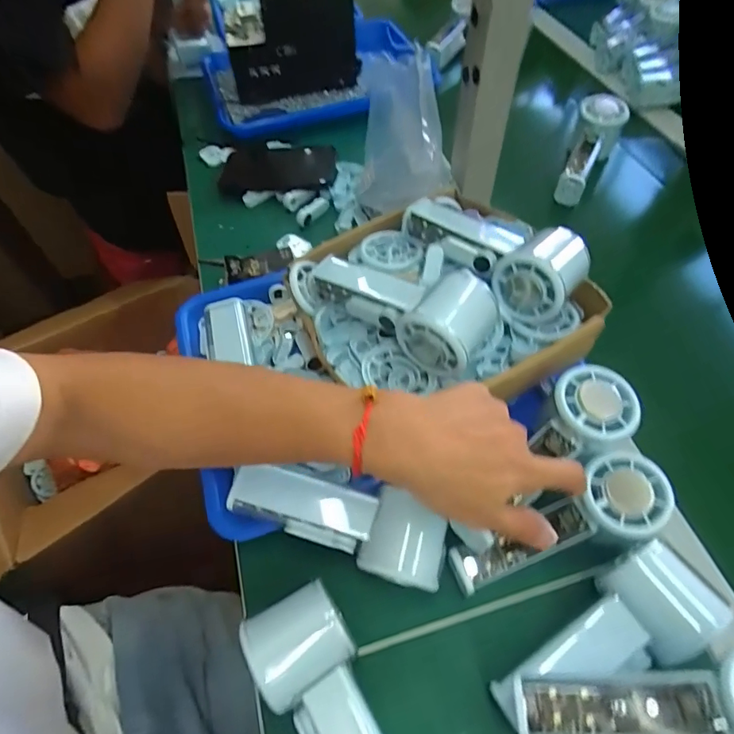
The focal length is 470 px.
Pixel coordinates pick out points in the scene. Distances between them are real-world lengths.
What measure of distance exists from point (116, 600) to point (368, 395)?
0.369 metres

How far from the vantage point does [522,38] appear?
1.322 feet

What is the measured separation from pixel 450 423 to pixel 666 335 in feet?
2.145

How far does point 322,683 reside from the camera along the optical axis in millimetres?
285

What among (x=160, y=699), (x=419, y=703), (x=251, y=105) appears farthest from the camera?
(x=251, y=105)

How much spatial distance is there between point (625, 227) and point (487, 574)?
609mm

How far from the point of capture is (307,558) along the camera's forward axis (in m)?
0.360

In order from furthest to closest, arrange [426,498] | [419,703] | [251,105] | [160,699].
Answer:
[251,105] > [160,699] > [419,703] > [426,498]

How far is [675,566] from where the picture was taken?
0.974ft

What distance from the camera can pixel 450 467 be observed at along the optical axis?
0.254 metres

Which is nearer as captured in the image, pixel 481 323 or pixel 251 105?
pixel 481 323

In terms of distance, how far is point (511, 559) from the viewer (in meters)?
0.323

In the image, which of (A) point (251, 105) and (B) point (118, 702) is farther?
(A) point (251, 105)

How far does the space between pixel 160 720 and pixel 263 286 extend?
1.224 feet

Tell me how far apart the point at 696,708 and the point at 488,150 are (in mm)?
456

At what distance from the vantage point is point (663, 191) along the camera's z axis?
2.194 feet

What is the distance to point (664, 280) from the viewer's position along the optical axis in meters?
0.716

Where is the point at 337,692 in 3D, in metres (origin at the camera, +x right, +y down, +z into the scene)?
(-0.018, 0.195, 0.284)

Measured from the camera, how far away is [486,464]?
26.2 centimetres

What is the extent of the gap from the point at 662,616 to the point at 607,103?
547 millimetres

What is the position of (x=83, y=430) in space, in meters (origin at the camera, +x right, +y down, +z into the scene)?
(-0.156, 0.035, 0.260)

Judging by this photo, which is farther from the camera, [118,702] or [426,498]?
[118,702]

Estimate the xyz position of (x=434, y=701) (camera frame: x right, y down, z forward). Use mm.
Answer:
(44, 220, 312)
